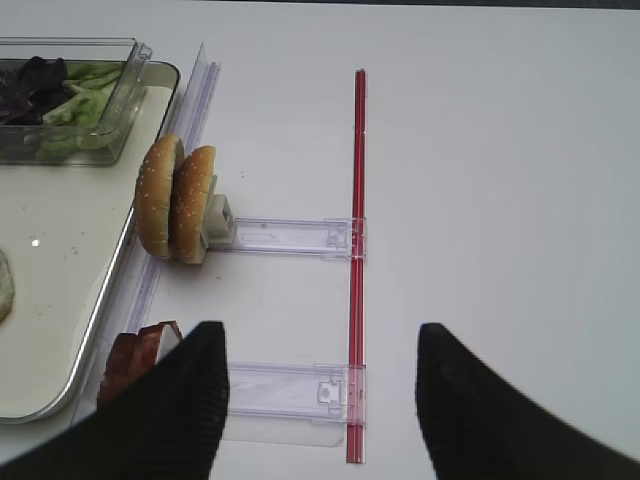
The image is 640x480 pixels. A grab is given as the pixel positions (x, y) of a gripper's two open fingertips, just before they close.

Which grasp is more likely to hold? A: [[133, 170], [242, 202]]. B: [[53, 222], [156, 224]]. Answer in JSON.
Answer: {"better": "A", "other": "finger_hits_object"}

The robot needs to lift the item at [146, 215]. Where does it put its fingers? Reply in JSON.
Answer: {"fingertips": [[134, 185], [229, 201]]}

